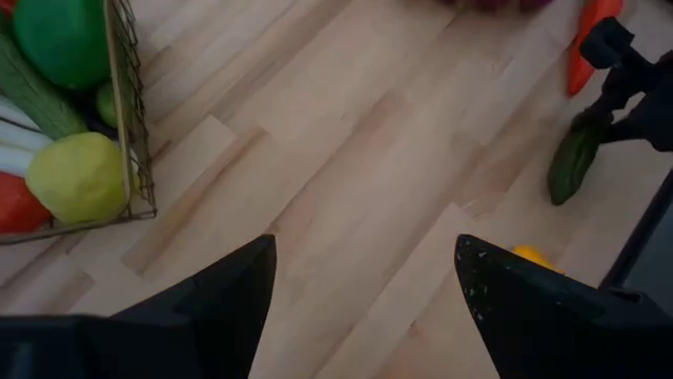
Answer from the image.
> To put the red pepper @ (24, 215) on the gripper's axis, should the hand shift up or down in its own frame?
down
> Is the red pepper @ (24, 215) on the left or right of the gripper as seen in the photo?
left
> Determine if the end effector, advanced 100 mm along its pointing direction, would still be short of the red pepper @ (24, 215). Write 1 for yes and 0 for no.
1
